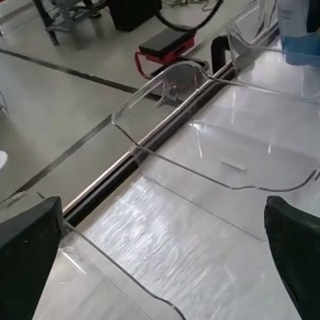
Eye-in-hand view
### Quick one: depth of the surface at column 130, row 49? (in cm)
299 centimetres

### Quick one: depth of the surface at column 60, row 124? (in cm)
228 centimetres

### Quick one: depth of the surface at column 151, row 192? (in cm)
42 centimetres

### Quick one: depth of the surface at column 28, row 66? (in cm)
338 centimetres

